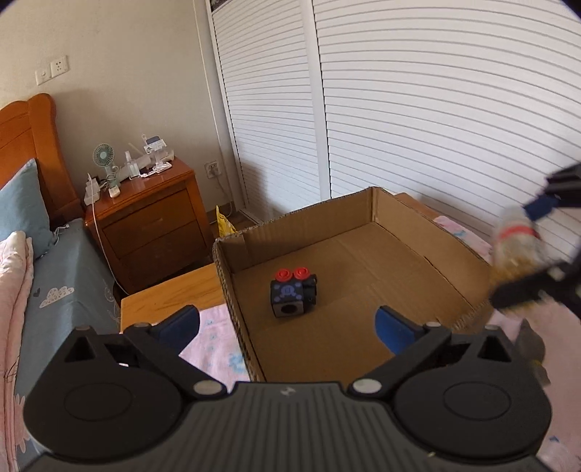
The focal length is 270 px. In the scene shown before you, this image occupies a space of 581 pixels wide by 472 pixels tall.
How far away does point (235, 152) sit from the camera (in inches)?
55.12

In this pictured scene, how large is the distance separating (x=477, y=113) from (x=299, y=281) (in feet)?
1.440

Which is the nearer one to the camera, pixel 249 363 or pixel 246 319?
pixel 249 363

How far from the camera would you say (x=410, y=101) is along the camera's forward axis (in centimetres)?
46.5

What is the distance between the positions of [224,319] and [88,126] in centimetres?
120.2

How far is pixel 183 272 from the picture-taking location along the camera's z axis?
3.855 ft

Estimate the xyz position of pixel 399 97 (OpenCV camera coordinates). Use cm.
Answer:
(24.1, -31.4, 48.2)

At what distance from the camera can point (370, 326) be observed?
0.264 metres

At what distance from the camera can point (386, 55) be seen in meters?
0.444

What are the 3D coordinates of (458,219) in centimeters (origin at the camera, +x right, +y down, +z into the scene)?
(37.4, -5.3, 50.1)

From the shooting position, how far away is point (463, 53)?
30.9cm

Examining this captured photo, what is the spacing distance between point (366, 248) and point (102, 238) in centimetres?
93.4

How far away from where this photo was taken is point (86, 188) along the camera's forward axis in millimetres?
885

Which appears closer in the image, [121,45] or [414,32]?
[414,32]

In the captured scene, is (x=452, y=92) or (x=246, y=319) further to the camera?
(x=452, y=92)

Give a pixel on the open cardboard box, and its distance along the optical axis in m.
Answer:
(406, 218), 0.337 m

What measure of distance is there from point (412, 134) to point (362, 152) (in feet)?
0.552

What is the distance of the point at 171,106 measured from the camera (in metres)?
1.131
